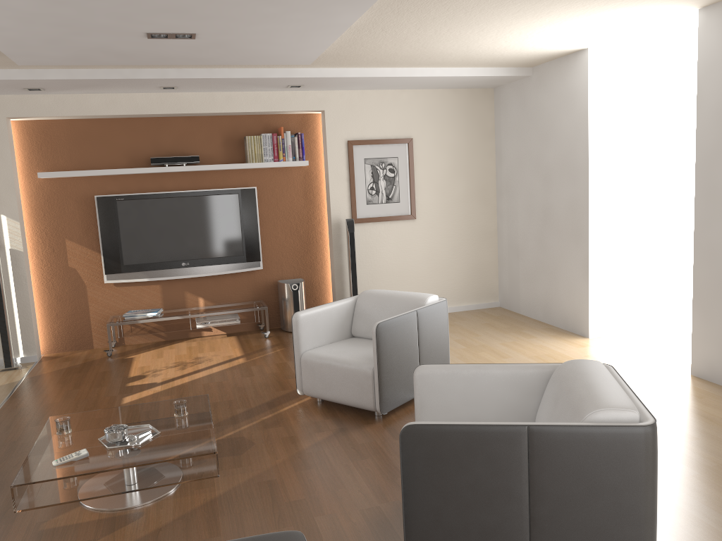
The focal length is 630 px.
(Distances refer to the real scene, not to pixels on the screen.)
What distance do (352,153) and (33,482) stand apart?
4652 mm

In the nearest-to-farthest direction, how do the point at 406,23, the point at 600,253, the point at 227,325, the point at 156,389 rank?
1. the point at 406,23
2. the point at 156,389
3. the point at 600,253
4. the point at 227,325

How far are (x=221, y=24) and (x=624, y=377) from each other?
3.71 metres

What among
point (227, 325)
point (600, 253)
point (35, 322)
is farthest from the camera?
point (227, 325)

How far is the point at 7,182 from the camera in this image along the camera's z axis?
580cm

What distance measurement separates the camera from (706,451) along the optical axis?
11.1ft

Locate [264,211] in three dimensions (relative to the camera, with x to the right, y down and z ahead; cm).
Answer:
(-104, -63, 674)

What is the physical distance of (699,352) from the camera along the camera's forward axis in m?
4.54

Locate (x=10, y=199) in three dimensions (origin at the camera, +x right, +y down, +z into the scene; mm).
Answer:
(-3260, -667, 5823)

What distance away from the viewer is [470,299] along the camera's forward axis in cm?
728

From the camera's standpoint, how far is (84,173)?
602 cm

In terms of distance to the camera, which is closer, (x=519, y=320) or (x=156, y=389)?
(x=156, y=389)

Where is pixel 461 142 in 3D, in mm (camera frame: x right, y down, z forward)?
(1127, -1436, 7016)

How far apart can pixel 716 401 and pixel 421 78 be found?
3797 millimetres

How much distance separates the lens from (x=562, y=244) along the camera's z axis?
6056 millimetres

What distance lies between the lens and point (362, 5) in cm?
344

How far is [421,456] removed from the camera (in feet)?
7.55

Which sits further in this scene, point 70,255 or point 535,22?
point 70,255

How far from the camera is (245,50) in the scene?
441 cm

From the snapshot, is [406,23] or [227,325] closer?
[406,23]

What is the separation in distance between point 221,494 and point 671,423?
2.67m

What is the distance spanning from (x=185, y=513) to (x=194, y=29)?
2.74m

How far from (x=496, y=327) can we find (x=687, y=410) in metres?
2.54
